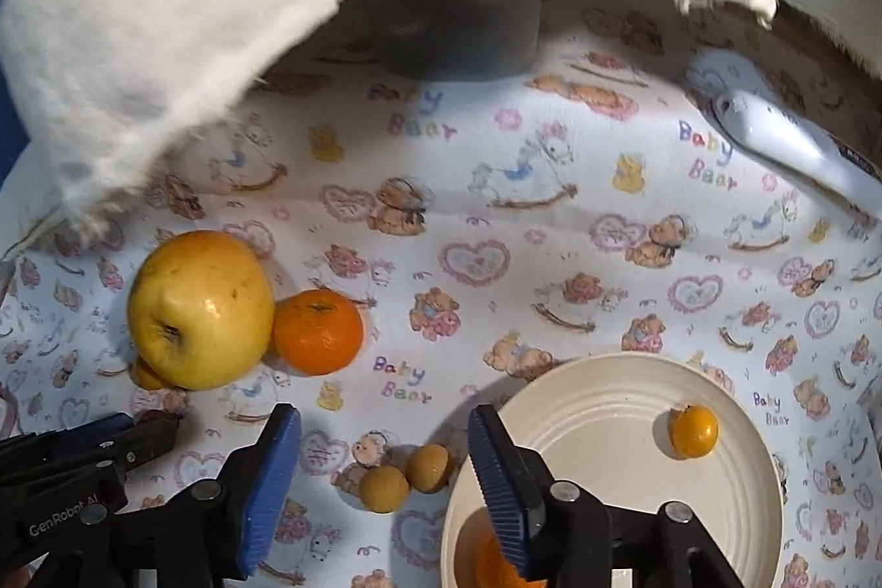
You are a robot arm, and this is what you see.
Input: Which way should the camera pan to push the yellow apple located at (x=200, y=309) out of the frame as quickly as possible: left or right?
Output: right
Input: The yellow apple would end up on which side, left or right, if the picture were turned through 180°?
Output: right
